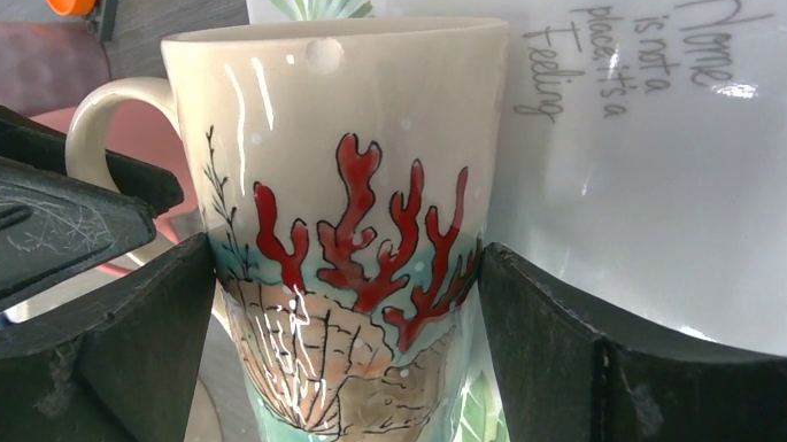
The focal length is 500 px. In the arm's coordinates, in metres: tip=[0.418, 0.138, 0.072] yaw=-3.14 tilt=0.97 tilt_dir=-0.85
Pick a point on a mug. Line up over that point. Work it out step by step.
Mug: pixel (331, 114)
Going straight down, the gripper lands at: (346, 252)
Offset right in the image: about 0.025 m, after correcting for the viewing angle (in raw pixels, the point is left of the landing spot)
Offset up in the image: about 0.043 m
Image right, in the arm's axes = (cos(yaw), sin(yaw)) = (cos(-3.14), sin(-3.14)) = (-1.000, -0.002)
Image up, in the arm's axes = (-sin(yaw), cos(yaw)) = (0.002, -1.000)
Move = offset right * image right + offset up * image up = 0.025 * (-1.000, -0.002) + 0.043 * (0.002, -1.000) = (-0.025, -0.043) m
Goal = tip + move = (0.418, 0.138) + (-0.025, -0.043) = (0.393, 0.095) m
Length of the move = sqrt((-0.025)^2 + (-0.043)^2) = 0.050 m
Lined up already (within 0.02 m)? 0.050 >= 0.02, so no
